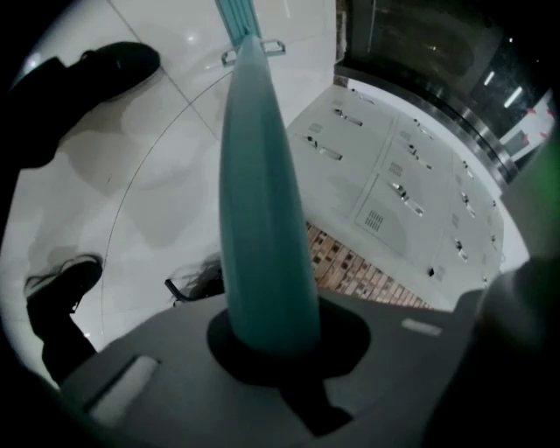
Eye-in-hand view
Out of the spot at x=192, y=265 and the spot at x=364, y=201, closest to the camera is the spot at x=364, y=201.
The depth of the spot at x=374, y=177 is 475 mm.
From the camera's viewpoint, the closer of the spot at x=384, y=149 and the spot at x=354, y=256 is the spot at x=384, y=149.
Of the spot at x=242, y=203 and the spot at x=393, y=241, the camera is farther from the spot at x=393, y=241.
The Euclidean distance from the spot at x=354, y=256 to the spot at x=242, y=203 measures 939 mm.
